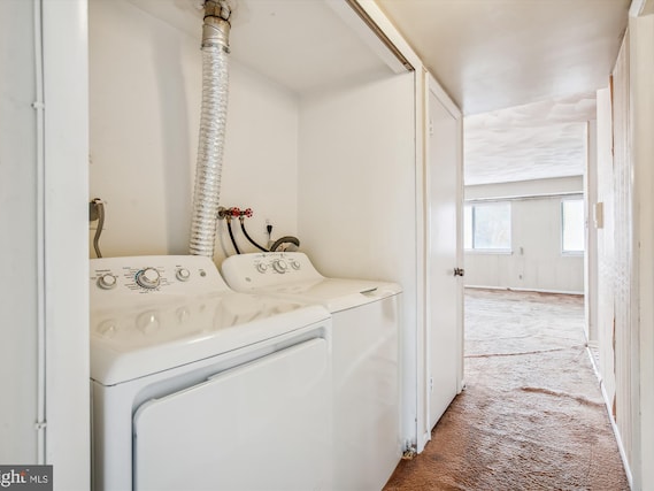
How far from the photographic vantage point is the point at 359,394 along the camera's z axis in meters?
1.31

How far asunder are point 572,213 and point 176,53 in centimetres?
740

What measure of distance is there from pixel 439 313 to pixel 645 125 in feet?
4.33

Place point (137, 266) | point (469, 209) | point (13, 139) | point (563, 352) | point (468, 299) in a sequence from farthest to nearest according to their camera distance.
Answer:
point (469, 209)
point (468, 299)
point (563, 352)
point (137, 266)
point (13, 139)

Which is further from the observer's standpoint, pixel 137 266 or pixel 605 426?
pixel 605 426

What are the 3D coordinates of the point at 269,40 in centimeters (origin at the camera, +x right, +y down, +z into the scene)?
(-27, -98, 164)

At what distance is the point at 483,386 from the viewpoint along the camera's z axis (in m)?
2.51

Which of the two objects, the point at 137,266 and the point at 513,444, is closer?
the point at 137,266

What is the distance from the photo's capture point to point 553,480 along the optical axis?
151 cm

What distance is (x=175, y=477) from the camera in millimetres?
661

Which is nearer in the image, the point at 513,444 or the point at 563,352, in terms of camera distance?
the point at 513,444

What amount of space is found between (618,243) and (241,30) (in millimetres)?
2097

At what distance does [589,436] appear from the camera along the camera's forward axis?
6.01 feet

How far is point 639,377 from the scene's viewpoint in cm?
125

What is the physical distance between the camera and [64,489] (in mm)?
522

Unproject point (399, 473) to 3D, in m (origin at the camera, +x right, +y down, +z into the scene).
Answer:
(0.35, 1.10, 1.62)

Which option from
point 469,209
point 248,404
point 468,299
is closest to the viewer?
point 248,404

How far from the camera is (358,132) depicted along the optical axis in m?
1.93

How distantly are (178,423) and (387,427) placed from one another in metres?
1.16

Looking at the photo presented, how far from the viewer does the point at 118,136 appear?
54.5 inches

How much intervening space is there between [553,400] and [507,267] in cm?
557

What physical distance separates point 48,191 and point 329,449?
3.25 ft

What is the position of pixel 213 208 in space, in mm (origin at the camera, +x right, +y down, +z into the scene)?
(-471, -153, 1438)
